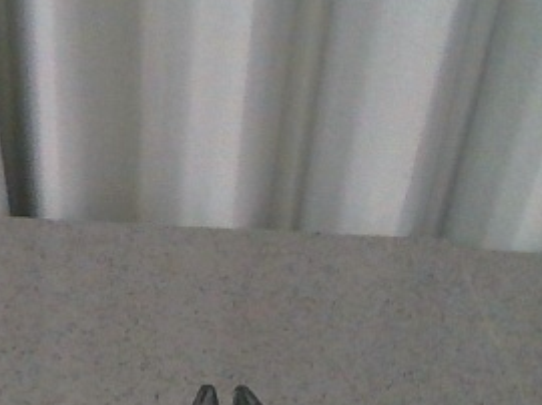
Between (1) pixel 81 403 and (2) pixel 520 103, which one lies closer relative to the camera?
(1) pixel 81 403

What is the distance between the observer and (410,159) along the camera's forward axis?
626mm

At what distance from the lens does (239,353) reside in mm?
509

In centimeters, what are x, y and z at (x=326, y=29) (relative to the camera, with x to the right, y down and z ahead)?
(3.9, -13.1, 62.1)

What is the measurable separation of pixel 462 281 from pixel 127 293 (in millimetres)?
245

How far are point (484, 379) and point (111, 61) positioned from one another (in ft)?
1.125

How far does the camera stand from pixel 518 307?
0.591m

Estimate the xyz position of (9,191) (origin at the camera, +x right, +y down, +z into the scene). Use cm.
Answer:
(-22.3, -1.0, 65.8)

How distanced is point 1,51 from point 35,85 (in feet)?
0.126

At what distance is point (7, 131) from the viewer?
0.618 meters

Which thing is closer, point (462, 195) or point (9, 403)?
point (9, 403)

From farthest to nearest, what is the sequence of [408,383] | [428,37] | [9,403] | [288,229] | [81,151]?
[288,229] → [81,151] → [428,37] → [408,383] → [9,403]

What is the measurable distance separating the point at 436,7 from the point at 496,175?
17.6 cm

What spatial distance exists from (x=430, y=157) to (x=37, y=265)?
31.1cm

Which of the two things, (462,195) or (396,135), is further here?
(462,195)

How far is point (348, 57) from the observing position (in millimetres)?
619

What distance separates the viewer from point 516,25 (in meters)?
0.628

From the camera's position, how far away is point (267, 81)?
0.596 meters

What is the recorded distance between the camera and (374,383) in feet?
1.646

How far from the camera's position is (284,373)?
49.8 centimetres

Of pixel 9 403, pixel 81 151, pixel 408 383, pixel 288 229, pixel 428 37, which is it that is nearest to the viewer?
pixel 9 403

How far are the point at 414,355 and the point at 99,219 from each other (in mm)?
286

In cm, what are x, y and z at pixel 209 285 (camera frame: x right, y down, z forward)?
(-4.4, 5.9, 57.0)
